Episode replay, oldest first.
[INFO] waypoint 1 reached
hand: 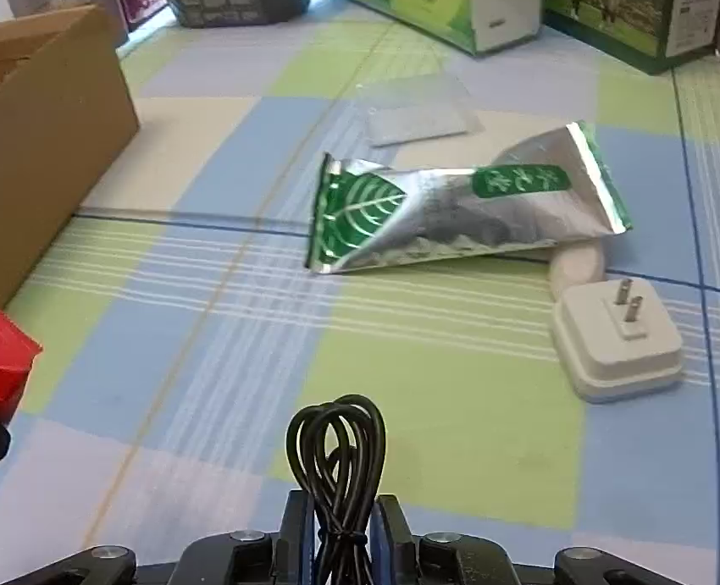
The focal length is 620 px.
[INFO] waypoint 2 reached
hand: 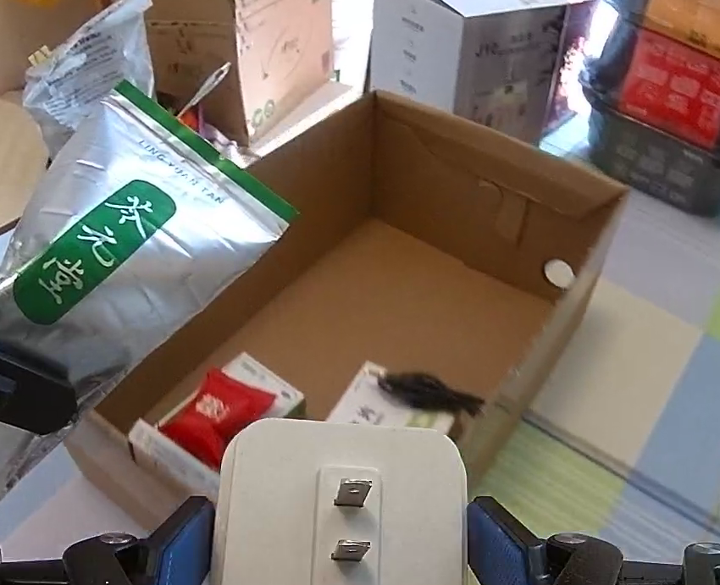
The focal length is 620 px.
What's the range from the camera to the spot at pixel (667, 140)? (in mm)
About 556 mm

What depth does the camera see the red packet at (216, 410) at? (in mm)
About 351 mm

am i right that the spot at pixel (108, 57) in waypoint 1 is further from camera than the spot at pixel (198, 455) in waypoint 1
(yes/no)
Yes

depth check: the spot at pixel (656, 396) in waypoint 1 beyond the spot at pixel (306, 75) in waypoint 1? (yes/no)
No

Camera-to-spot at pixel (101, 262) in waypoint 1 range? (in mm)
About 422 mm

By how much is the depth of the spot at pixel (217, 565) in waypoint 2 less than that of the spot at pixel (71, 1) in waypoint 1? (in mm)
485 mm

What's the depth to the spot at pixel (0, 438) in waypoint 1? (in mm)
About 183 mm

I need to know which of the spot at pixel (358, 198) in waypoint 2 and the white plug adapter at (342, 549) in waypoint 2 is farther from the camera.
The spot at pixel (358, 198) in waypoint 2

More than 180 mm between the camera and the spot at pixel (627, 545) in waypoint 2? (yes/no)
Yes

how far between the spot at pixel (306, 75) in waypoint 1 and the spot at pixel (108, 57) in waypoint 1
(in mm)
About 187 mm

